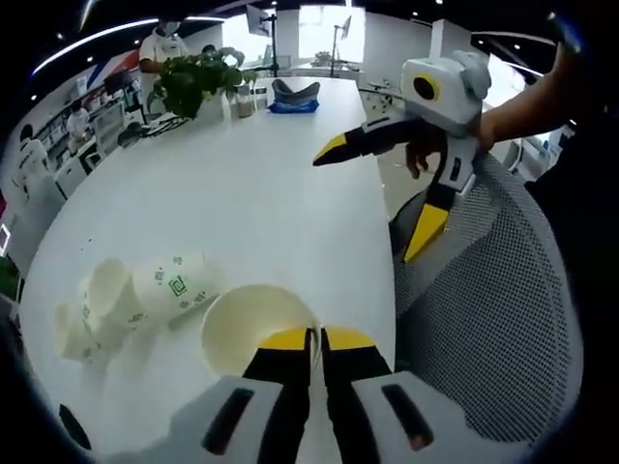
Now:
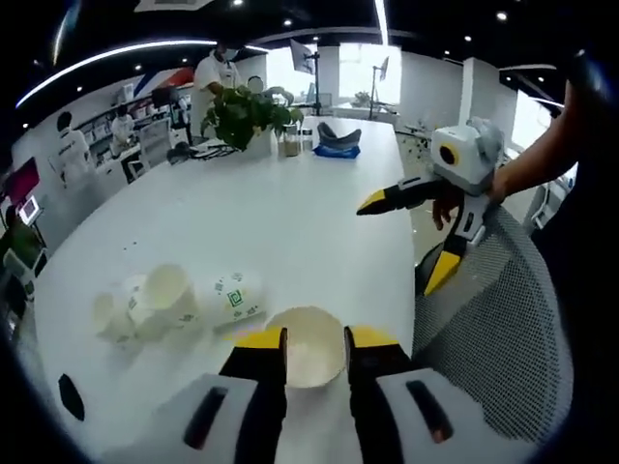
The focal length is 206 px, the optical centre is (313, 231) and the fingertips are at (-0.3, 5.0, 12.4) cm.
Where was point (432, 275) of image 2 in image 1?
[415, 233]
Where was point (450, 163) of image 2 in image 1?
[428, 99]
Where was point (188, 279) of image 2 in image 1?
[126, 273]
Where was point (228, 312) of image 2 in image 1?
[175, 304]
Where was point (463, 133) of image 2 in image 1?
[444, 64]
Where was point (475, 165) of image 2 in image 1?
[460, 102]
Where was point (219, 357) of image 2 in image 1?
[179, 356]
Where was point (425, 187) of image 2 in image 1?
[395, 128]
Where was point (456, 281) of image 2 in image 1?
[442, 239]
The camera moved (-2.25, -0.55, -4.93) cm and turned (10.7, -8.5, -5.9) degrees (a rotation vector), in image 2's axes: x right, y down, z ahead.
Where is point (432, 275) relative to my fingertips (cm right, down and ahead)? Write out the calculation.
Match in image 1: (415, 233)
Lens distortion: too large to triangulate
Estimated depth ≈ 17.3 cm
Right of the camera ≈ 11.6 cm
Down from the camera ≈ 4.2 cm
Offset = (right, down, depth) − fingertips = (11.6, 4.2, 17.3) − (-0.3, 5.0, 12.4) = (11.9, -0.8, 4.9) cm
Would closing now pinch that exact spot? no
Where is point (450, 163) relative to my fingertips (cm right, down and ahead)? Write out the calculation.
Match in image 1: (428, 99)
Lens distortion: too large to triangulate
Estimated depth ≈ 18.2 cm
Right of the camera ≈ 15.2 cm
Down from the camera ≈ -7.5 cm
Offset = (right, down, depth) − fingertips = (15.2, -7.5, 18.2) − (-0.3, 5.0, 12.4) = (15.5, -12.5, 5.8) cm
Would closing now pinch that exact spot? no
